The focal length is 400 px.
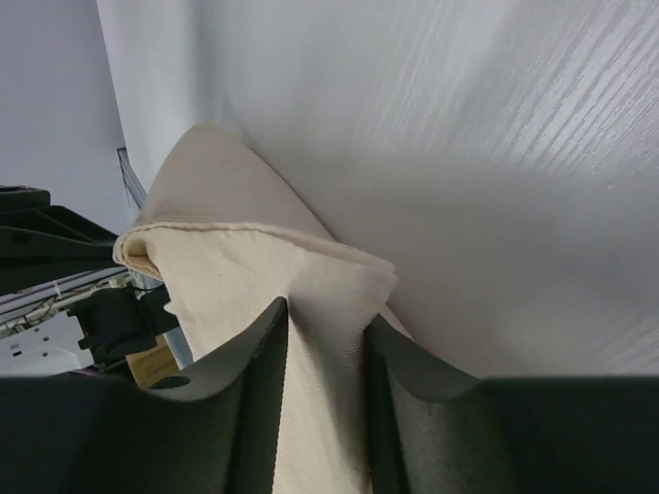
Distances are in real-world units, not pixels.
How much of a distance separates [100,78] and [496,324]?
2.182ft

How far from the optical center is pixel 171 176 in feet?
0.851

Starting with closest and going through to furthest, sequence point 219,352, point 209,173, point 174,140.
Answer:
point 219,352 < point 209,173 < point 174,140

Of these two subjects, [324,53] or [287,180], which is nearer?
[324,53]

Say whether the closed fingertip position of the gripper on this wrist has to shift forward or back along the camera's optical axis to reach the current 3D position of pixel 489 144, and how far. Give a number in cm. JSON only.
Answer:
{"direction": "back", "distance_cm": 2.1}

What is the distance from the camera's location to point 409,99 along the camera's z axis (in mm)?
147

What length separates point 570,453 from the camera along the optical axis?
30 mm

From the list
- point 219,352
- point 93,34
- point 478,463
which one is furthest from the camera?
point 93,34

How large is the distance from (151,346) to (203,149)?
377mm

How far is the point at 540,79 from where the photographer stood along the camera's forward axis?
0.109 metres

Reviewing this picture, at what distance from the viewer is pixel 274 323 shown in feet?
0.354

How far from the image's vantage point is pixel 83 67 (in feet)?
1.873

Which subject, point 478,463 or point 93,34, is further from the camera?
point 93,34

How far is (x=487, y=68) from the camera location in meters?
0.120

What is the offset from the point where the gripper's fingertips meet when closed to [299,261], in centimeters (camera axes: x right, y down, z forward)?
(-0.9, -1.4, 0.3)

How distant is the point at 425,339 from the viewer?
18.8cm

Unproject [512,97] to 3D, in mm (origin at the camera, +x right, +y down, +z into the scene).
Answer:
(55, -44, 117)

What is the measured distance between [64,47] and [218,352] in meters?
0.634

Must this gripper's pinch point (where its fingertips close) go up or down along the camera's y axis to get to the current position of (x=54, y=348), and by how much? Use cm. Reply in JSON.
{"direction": "down", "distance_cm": 10.3}

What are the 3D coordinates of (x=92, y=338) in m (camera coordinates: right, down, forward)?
(-0.287, 0.115, 0.487)

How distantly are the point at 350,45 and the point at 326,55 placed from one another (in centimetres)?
1.7

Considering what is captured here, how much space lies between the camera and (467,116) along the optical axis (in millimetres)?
131

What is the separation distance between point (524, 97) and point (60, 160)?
0.739 m

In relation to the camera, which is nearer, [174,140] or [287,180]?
[287,180]

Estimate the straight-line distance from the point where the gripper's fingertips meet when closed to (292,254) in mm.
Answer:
21

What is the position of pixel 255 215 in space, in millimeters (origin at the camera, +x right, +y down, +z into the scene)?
(-35, -15, 204)

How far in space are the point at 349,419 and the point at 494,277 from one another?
72 millimetres
